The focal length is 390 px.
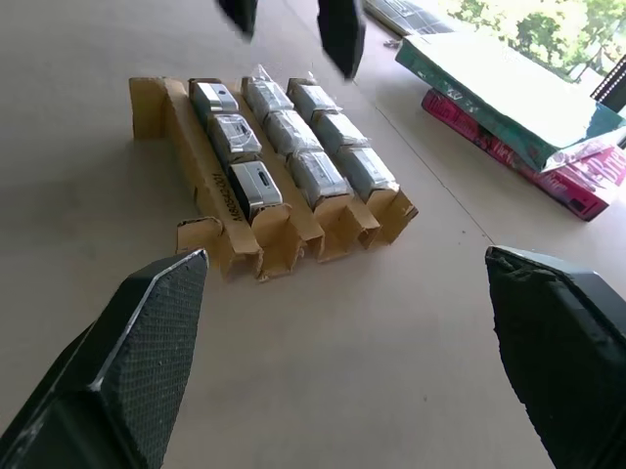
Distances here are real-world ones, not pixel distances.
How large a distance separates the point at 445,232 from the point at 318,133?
5.53 inches

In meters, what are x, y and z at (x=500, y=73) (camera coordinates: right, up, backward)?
(0.232, 0.194, -0.461)

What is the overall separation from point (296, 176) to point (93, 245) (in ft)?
0.450

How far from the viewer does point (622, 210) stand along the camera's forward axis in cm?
43.6

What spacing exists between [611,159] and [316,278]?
0.422 m

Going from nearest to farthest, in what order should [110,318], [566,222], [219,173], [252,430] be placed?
[110,318] → [252,430] → [219,173] → [566,222]

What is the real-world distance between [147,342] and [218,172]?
20.2 centimetres

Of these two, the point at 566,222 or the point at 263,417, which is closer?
the point at 263,417

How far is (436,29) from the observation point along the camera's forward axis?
605 mm

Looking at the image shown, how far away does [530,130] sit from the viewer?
1.254 feet

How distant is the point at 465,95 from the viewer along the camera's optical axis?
1.367 ft

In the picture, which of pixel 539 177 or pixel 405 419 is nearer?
pixel 405 419

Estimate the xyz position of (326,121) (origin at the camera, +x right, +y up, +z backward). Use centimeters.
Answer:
(1.5, 9.2, -31.6)

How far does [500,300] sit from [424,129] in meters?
0.395

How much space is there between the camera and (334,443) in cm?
19.8

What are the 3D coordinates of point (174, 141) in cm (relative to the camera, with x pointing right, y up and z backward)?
(-10.1, 7.1, -29.4)

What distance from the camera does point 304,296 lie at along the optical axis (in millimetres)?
253

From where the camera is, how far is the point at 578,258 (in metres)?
0.362

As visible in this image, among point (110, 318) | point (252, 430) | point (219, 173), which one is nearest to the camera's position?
point (110, 318)

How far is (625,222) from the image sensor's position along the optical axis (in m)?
0.423

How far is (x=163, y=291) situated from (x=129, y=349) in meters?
0.015

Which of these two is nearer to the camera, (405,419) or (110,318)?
(110,318)

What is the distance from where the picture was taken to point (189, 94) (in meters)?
0.302
